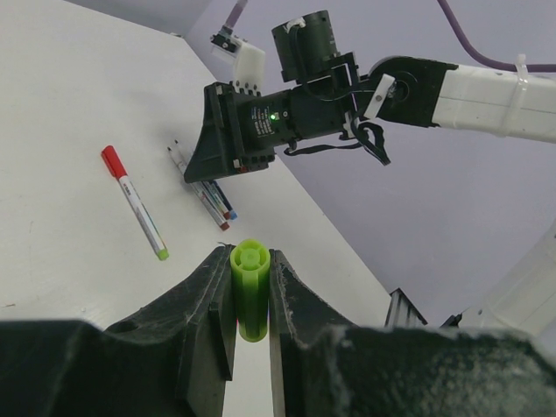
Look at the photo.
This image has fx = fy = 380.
Which is farther from the spot the photo was taken from, the spot at (473, 188) or the spot at (132, 139)? Use a full sentence.
Answer: Comparing how far the spot at (473, 188) and the spot at (132, 139) are from the camera, the farther is the spot at (473, 188).
I'd like to know the distance between the spot at (196, 24) and the spot at (170, 76). Give it in mm. Use a full sentence.
Answer: Taking depth into account, the spot at (196, 24) and the spot at (170, 76) are 255 millimetres apart.
whats closer to the camera the spot at (196, 24) or the spot at (170, 76)
Use a full sentence.
Answer: Of the spot at (196, 24) and the spot at (170, 76), nearest the camera position is the spot at (170, 76).
Depth to the spot at (367, 271), please. Give it in mm. Use a full sentence.
Answer: Along the camera's viewing axis, the spot at (367, 271) is 758 millimetres out.
Tell me how far into the scene the spot at (333, 212) sits, measured from the camera. Give it in mm. Use a full sentence.
Answer: Relative to the camera, the spot at (333, 212) sits at a depth of 792 millimetres.
how far between the spot at (132, 139) and the spot at (267, 62)
Give it in mm. Use a full sentence.
Answer: The segment joining the spot at (132, 139) and the spot at (267, 62) has a length of 427 millimetres.
the depth at the spot at (267, 62) (mm)? Use a full sentence.
Answer: The picture puts the spot at (267, 62) at a depth of 789 millimetres.
